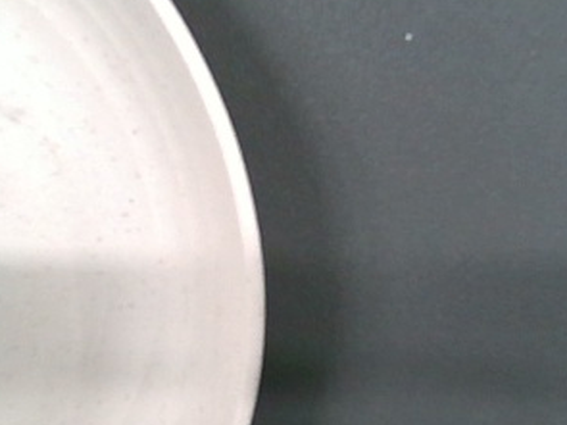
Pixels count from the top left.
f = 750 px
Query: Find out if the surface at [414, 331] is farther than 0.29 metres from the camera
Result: No
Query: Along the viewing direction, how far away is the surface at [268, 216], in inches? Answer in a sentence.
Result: The camera sees the surface at [268, 216] at a depth of 6.6 inches.
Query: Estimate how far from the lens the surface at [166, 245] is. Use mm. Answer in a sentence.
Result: In camera coordinates, the surface at [166, 245] has a depth of 161 millimetres.
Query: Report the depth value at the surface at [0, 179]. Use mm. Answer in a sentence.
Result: Along the camera's viewing axis, the surface at [0, 179] is 167 millimetres out.
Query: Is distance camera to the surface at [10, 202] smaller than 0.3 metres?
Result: Yes
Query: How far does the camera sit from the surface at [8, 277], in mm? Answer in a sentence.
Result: The distance from the camera to the surface at [8, 277] is 171 millimetres.
